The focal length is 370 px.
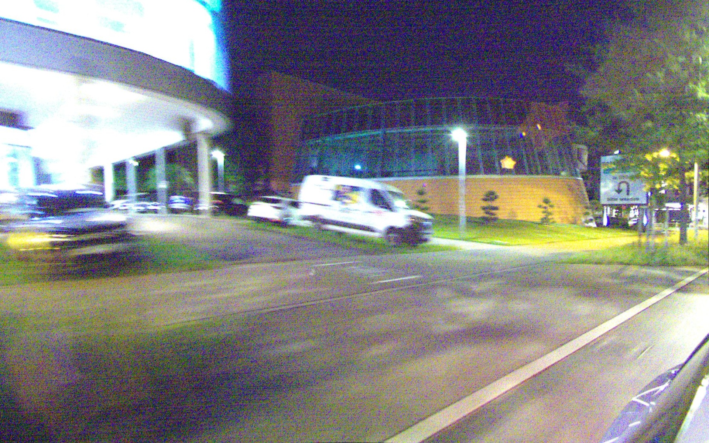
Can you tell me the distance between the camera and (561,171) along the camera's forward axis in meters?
34.7

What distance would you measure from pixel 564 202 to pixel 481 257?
27.5 meters

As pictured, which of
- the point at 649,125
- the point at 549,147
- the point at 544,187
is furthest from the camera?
the point at 549,147

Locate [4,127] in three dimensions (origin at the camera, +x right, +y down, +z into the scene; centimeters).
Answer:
(-1679, -421, 1785)

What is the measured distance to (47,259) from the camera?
626 cm

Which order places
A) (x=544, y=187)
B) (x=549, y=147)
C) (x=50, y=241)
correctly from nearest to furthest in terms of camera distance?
1. (x=50, y=241)
2. (x=544, y=187)
3. (x=549, y=147)

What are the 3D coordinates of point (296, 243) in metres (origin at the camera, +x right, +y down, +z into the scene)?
(-1.75, 0.83, 12.11)

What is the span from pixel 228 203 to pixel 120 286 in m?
16.8

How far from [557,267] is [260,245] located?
8.41 meters

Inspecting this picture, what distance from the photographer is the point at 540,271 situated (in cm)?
903

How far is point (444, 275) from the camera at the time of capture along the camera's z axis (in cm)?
793

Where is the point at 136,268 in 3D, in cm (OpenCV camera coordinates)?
(-419, 97, 720)

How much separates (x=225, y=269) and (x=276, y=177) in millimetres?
31954

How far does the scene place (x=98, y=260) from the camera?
6639mm

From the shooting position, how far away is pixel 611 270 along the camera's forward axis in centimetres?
971

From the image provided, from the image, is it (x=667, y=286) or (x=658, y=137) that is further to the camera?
(x=658, y=137)

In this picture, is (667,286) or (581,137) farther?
(581,137)

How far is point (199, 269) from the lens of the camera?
25.3ft

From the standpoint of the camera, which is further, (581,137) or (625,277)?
(581,137)

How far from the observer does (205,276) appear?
23.1ft

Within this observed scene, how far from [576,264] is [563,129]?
1274 inches

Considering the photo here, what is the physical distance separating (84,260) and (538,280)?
8861 millimetres

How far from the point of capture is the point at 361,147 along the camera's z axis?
42.3 m
